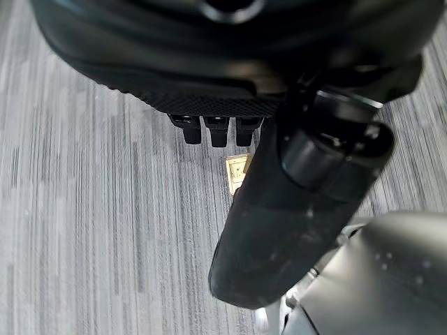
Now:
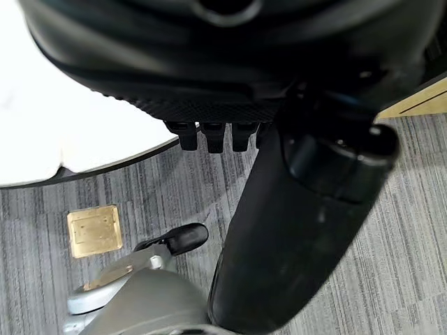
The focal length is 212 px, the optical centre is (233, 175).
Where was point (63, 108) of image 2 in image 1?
out of view
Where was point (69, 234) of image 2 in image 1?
[226, 174]
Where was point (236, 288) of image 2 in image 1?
on the gripper
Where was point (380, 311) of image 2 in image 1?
out of view
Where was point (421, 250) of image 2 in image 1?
out of view
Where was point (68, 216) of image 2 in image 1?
[225, 159]
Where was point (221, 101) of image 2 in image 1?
on the gripper
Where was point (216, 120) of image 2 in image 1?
on the gripper
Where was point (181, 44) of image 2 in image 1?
on the gripper
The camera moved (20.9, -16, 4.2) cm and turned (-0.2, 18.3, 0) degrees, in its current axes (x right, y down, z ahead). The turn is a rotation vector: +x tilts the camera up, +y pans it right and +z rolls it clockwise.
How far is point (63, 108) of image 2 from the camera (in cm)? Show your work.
In image 1: out of view, so can't triangulate
Depth by eye ≈ 25.4 cm
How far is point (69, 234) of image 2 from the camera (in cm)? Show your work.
In image 1: (226, 174)
Lens distortion: small
Without the rotation = (226, 174) rotated by (0.2, -18.3, 0) degrees = (155, 173)
Disparity in x = 155 - 69 = 86 px
Pixels from centre = 155 - 233 = -78 px
Depth = (focal length * move right - pixels from centre * move ahead) / disparity = (212 * 20.9 - (-78) * 4.2) / 86 = (4430.8 - (-327.6)) / 86 = 4758.4 / 86 = 55.3 cm
